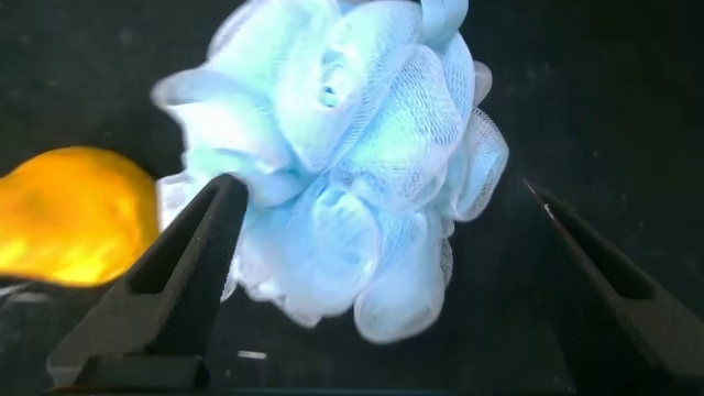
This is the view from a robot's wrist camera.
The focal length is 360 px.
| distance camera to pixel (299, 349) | 240 mm |
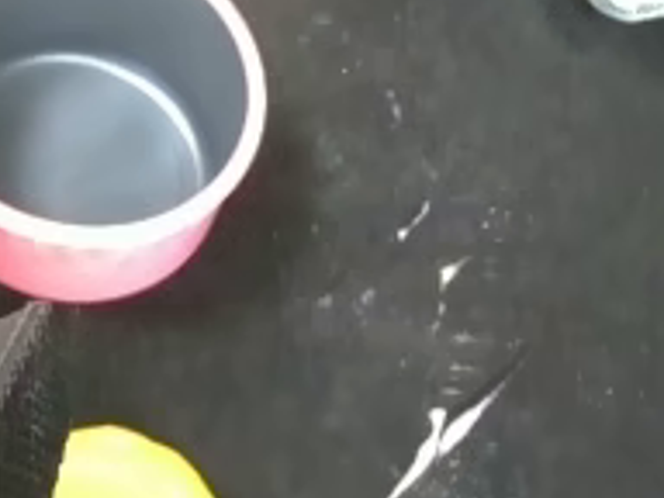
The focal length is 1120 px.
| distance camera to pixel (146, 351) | 315 mm |
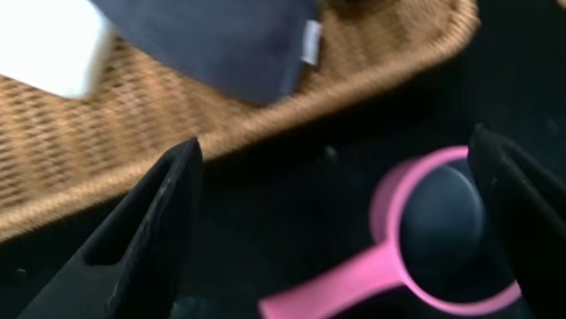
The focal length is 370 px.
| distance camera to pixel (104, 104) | 231 mm |
